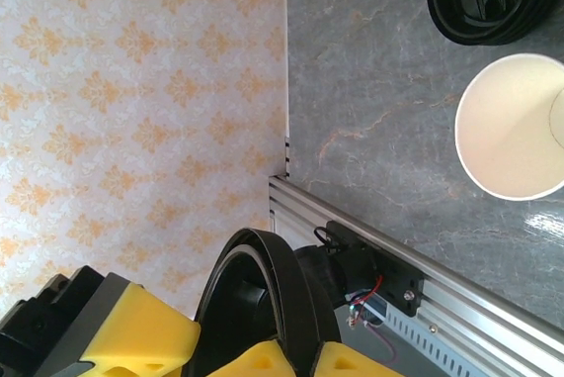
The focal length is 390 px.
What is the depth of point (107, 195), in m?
0.64
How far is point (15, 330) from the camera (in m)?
0.17
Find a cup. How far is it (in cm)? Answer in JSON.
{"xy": [536, 117], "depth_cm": 30.8}
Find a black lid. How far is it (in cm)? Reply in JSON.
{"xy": [473, 13], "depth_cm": 31.4}
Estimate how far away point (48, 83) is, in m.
0.54
